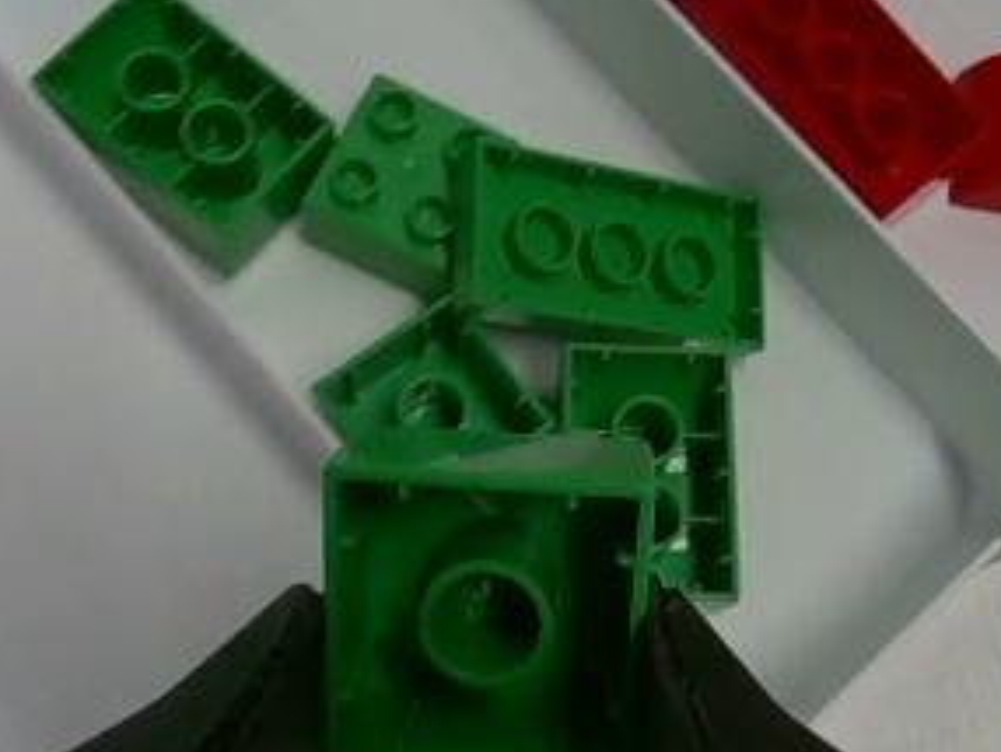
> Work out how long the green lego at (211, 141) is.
I'd guess 5.2 cm.
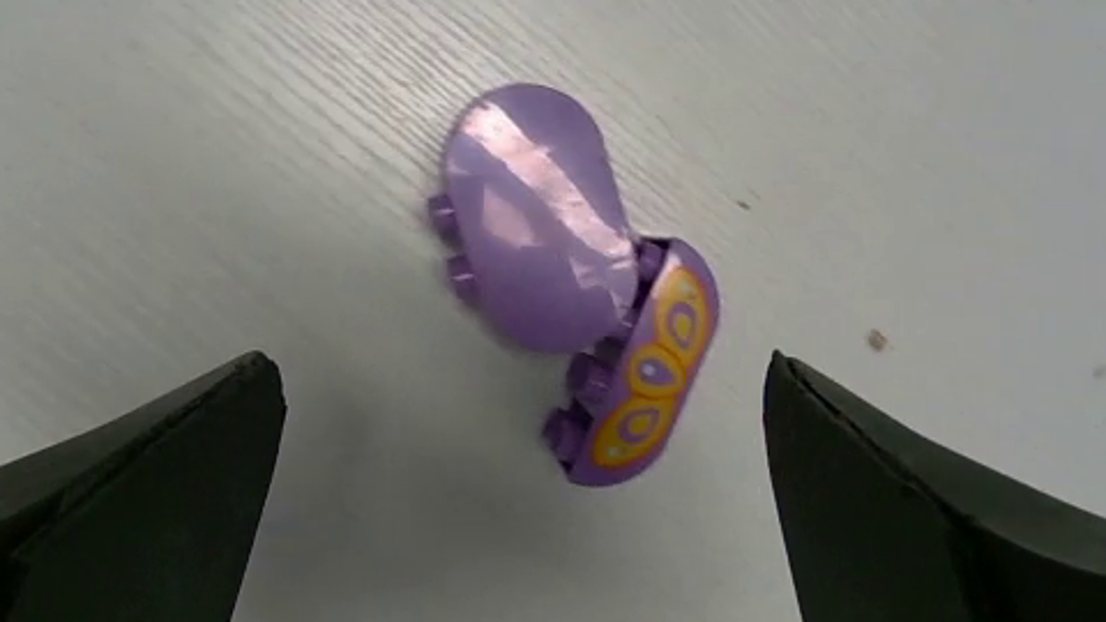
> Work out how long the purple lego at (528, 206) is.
I'd guess 6.3 cm.
